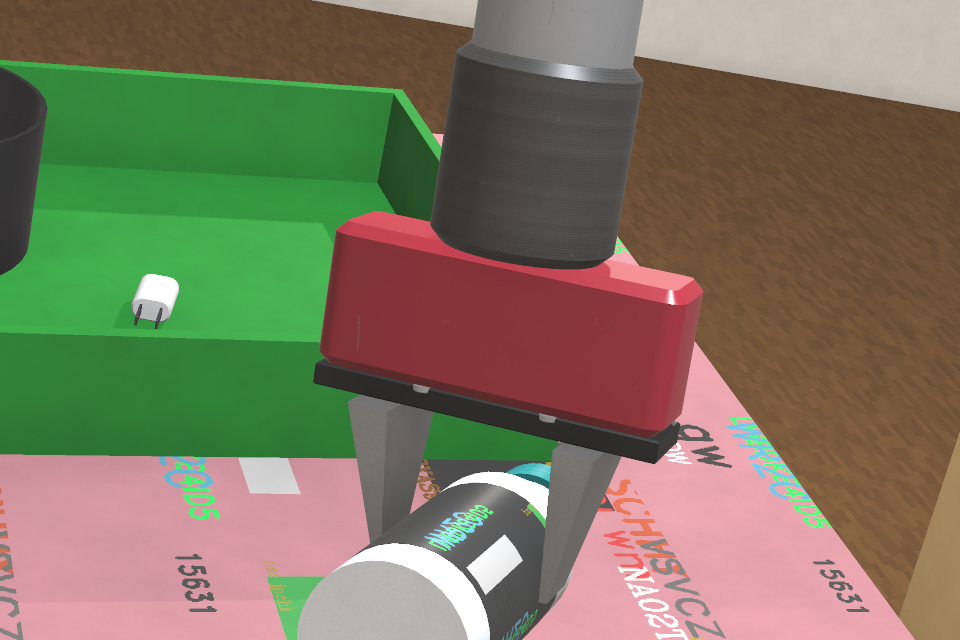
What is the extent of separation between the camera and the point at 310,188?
1.569m

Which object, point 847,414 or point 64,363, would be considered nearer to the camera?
point 64,363

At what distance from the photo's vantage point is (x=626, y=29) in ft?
1.713

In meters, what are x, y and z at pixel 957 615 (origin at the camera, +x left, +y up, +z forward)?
(-0.624, -0.386, 2.815)

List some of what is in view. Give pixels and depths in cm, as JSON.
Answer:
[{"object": "plug", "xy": [154, 298], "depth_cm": 132.9}]

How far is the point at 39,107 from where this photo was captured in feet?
4.508

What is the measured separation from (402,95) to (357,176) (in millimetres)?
71

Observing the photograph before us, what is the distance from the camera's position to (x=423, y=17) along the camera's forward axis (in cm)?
494.1

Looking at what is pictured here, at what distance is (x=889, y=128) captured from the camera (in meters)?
4.877

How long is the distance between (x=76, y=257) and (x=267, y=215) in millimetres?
165

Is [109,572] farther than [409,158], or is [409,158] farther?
[409,158]

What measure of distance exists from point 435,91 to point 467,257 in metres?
4.019

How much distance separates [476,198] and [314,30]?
13.992 feet

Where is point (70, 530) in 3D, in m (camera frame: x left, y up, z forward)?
(0.212, -0.109, 1.116)

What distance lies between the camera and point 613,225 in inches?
21.08

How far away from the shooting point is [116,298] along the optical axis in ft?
4.443

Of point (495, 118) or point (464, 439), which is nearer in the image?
point (495, 118)

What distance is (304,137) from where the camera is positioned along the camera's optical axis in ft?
5.143
